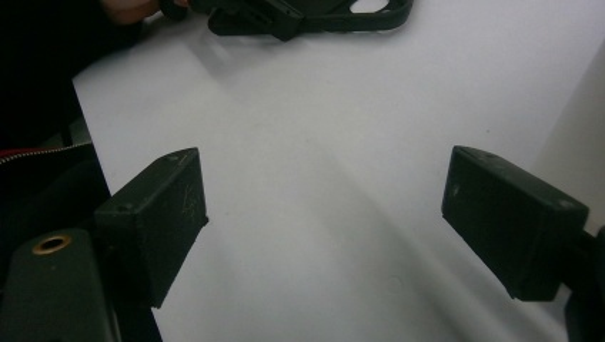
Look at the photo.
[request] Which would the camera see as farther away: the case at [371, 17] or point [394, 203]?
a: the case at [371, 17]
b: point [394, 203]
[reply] a
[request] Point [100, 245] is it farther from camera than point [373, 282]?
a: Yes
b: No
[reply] b
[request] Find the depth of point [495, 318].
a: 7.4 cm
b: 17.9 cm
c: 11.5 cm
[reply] c
